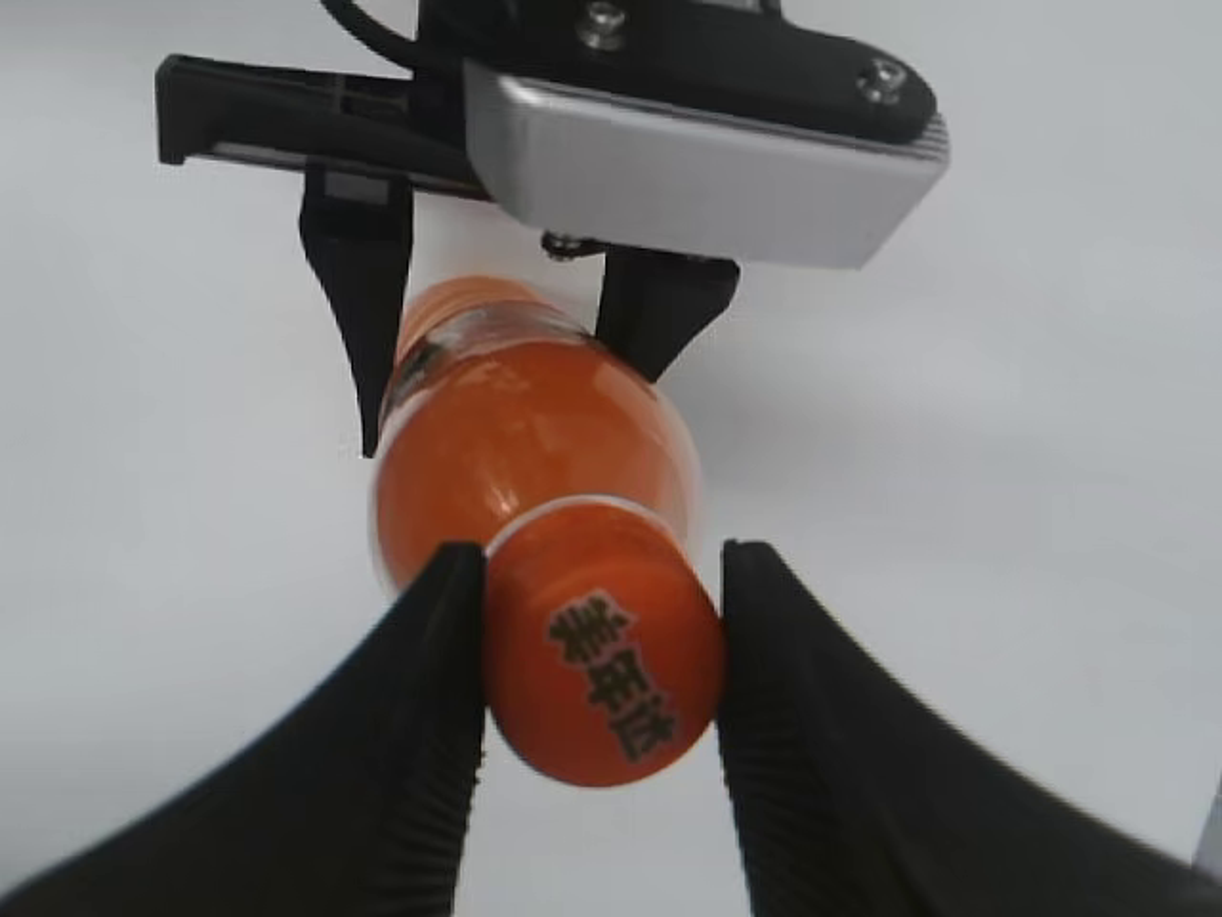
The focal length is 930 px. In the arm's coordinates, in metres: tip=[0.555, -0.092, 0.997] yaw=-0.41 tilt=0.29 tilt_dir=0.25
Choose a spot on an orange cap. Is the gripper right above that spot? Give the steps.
Orange cap: at (602, 669)
Where the gripper would land: (606, 620)
Error right in the image ≈ -0.004 m
Error up in the image ≈ -0.001 m
Image right, in the arm's axes = (cos(yaw), sin(yaw)) = (cos(-0.41), sin(-0.41)) = (0.917, -0.399)
Image up, in the arm's axes = (-sin(yaw), cos(yaw)) = (0.399, 0.917)
Move = error right × image right + error up × image up = -0.004 × (0.917, -0.399) + (-0.001) × (0.399, 0.917) = (-0.004, 0.001) m
Target = tip + move = (0.555, -0.092) + (-0.004, 0.001) = (0.551, -0.091) m
Length of the move = √((-0.004)² + 0.001²) = 0.004 m
Lined up (within 0.02 m)? 0.004 < 0.02, so yes
